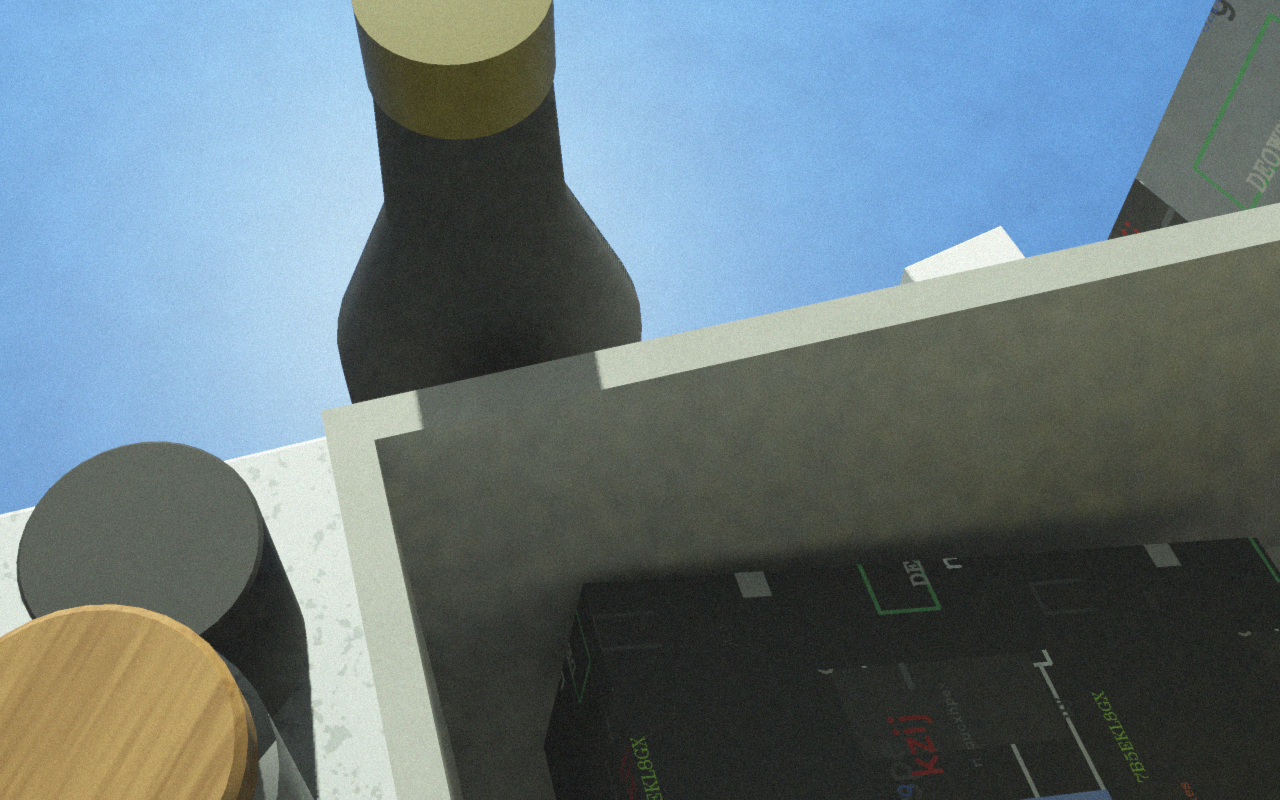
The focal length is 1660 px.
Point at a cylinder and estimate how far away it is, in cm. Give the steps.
Location: (169, 556)
Endpoints: (39, 502), (300, 610)
Span in the image = √((300 - 39)² + (610 - 502)²) = 282 px
Real span ≈ 7.0 cm
Distance from the camera = focal length × real span / span in the image = 1660 × 7.0 / 282 = 41.2 cm
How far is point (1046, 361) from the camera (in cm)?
32.0
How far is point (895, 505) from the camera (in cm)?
36.1
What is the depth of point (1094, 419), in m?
0.349
